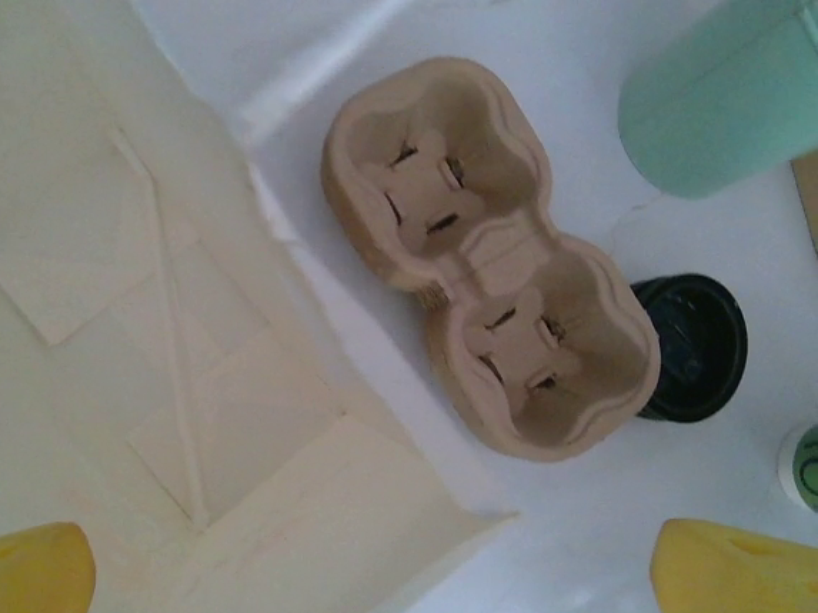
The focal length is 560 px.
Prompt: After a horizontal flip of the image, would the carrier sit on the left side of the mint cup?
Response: no

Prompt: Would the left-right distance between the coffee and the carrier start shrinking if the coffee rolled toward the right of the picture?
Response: no

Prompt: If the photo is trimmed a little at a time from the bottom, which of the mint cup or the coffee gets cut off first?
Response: the coffee

